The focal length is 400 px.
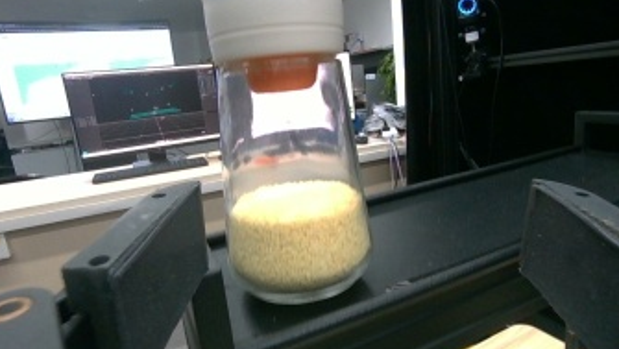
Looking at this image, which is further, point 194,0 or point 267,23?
point 194,0

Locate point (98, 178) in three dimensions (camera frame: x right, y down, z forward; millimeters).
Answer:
(-782, 14, 1527)

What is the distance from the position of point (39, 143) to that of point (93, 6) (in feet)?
6.018

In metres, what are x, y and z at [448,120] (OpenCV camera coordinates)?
(0.444, -0.171, 1.259)

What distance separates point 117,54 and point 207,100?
241.7 cm

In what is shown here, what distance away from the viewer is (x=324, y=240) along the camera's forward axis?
0.151 m

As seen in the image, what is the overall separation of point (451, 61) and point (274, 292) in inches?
47.37

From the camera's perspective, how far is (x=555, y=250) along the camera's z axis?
85mm

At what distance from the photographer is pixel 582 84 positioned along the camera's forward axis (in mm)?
977

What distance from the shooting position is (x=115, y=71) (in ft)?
5.456

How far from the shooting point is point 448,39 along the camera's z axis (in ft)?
3.881

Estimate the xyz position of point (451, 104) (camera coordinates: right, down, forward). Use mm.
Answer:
(449, -221, 1239)

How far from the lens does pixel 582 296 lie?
0.249 ft

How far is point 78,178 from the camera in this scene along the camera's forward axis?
5.527 ft

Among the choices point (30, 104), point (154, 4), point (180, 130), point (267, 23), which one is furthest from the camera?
point (154, 4)

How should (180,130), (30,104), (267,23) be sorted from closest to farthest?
1. (267,23)
2. (180,130)
3. (30,104)

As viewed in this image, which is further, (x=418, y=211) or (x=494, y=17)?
(x=494, y=17)

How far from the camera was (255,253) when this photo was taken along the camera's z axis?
0.507 feet

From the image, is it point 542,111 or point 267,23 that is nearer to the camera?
point 267,23

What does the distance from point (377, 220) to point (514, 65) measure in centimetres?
107.8

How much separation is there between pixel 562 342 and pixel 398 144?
1.244 m

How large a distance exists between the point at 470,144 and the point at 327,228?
1278mm

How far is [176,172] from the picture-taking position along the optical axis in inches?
60.50
